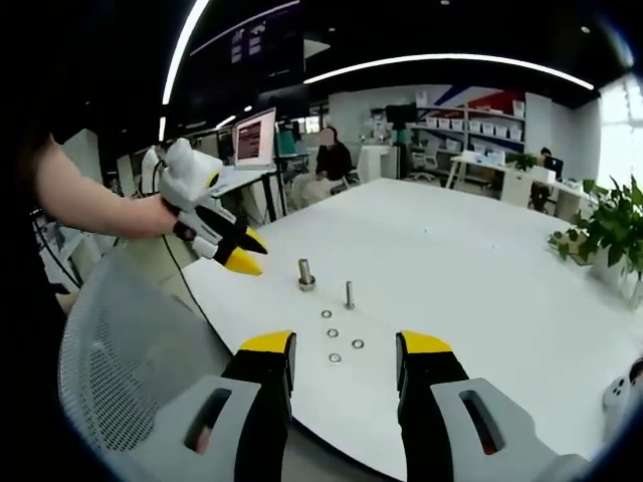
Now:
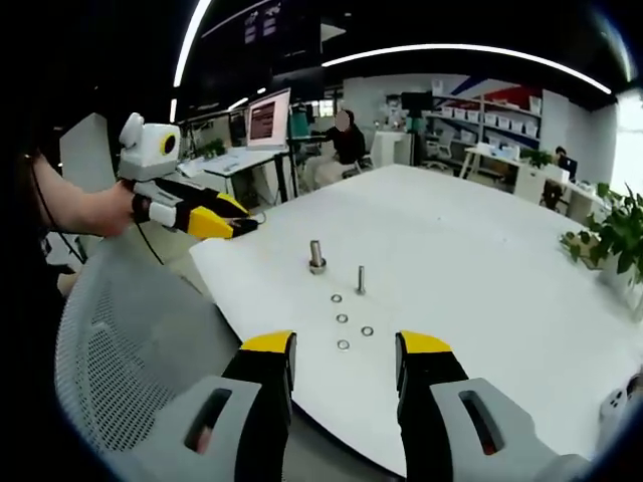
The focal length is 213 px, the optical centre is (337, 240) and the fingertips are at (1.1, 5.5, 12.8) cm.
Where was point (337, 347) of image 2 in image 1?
[329, 361]
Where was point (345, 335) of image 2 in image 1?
[336, 349]
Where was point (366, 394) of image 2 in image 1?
[360, 403]
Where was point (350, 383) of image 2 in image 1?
[343, 393]
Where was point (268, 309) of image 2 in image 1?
[260, 326]
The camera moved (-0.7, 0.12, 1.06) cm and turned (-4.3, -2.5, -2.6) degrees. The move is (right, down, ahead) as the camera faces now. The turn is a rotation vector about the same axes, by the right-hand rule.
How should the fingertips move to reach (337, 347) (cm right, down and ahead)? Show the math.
Same point in image 1: (329, 361)
Lens distortion: too large to triangulate
Depth by eye: about 27.2 cm
Right of the camera: about 0.1 cm
Down from the camera: about 15.2 cm
From the fingertips = (right, down, depth) - fingertips = (0.1, 15.2, 27.2) - (1.1, 5.5, 12.8) = (-1.0, 9.7, 14.4) cm
Between the fingers? no
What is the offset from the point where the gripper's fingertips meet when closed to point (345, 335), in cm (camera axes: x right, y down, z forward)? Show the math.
Same point in image 1: (336, 349)
Lens distortion: small
Without the rotation = (336, 349) rotated by (4.3, 2.5, 2.6) degrees = (341, 330)
Shift in y = 330 - 335 = -5 px, too small to triangulate
Depth by eye: about 28.9 cm
Right of the camera: about 1.1 cm
Down from the camera: about 14.0 cm
From the fingertips = (right, down, depth) - fingertips = (1.1, 14.0, 28.9) - (1.1, 5.5, 12.8) = (0.0, 8.5, 16.1) cm
Between the fingers? no
